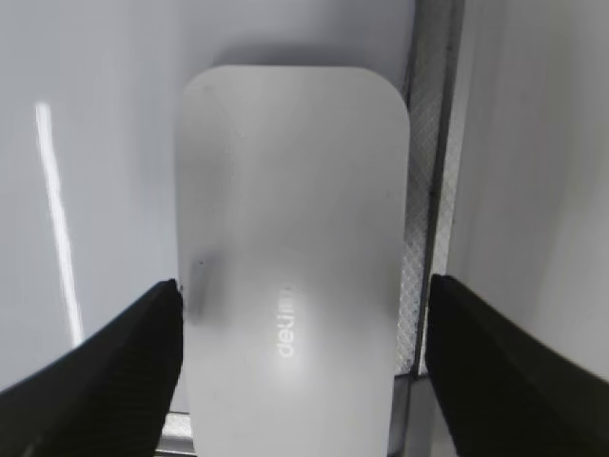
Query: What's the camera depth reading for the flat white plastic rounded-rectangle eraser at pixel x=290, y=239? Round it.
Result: 5 inches.
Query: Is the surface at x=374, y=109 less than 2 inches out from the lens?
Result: No.
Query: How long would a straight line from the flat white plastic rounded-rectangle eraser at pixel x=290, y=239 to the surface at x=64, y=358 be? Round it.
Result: 2 inches.
